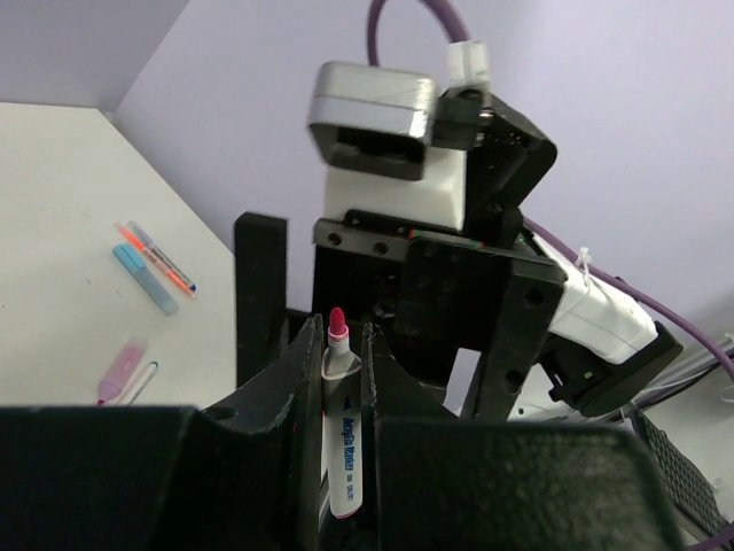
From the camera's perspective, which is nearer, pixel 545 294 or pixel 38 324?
pixel 545 294

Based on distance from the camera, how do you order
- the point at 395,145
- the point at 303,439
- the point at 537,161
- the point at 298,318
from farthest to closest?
1. the point at 537,161
2. the point at 298,318
3. the point at 395,145
4. the point at 303,439

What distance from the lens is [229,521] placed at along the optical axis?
0.051 meters

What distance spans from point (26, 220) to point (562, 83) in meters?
0.764

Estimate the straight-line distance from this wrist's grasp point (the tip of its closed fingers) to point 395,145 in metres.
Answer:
0.067

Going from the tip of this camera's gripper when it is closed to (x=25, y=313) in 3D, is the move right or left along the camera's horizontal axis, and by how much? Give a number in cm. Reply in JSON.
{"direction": "left", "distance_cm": 35.1}

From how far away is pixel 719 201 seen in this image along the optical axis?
696mm

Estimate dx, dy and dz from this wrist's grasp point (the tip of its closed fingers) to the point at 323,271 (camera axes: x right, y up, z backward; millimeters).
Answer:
(-13, 21, -62)

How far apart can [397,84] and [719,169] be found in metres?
0.764

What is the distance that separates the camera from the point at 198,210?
868 millimetres

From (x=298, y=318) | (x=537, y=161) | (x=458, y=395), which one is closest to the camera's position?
(x=298, y=318)

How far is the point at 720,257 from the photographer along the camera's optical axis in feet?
2.360

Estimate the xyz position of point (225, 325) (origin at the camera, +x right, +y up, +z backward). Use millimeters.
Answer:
(-213, -71, -683)

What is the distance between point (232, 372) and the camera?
633 millimetres

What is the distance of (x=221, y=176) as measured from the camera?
83.7 centimetres

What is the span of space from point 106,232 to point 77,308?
14.8 centimetres

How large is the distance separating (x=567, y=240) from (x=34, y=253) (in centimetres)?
76.5

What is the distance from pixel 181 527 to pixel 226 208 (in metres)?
0.867

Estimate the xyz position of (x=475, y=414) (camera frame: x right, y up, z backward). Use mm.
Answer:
(43, -53, -174)

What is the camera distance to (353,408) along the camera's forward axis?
5.13 inches

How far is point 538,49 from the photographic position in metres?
0.677

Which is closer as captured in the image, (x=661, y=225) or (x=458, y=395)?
(x=661, y=225)

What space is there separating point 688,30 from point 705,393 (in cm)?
62.4

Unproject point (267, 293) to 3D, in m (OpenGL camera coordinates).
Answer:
(-0.040, -0.006, -0.183)

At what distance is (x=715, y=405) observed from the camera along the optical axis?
84.0 cm

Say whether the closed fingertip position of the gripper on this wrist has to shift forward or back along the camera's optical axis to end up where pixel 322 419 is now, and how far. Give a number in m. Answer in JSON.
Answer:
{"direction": "back", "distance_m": 0.020}

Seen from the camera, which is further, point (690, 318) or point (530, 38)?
point (690, 318)
